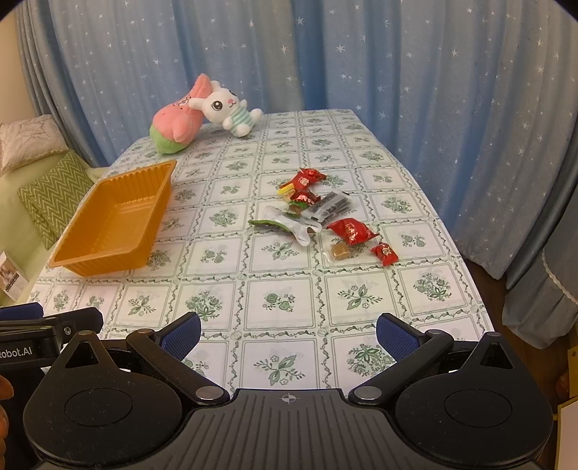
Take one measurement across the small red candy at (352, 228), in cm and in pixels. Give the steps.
True size ≈ 3.5 cm
Edge pixels: (344, 240), (359, 221)
Apparent size = sqrt((359 - 344)^2 + (240 - 221)^2) = 24 px
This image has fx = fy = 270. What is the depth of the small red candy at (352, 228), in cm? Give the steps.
Distance from the camera = focal length * true size / apparent size = 270 * 3.5 / 24 = 39.4 cm
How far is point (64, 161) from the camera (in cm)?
100.4
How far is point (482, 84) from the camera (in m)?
0.615
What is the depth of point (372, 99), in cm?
81.9
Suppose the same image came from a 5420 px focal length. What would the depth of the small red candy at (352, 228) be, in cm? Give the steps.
Distance from the camera = focal length * true size / apparent size = 5420 * 3.5 / 24 = 790.4 cm
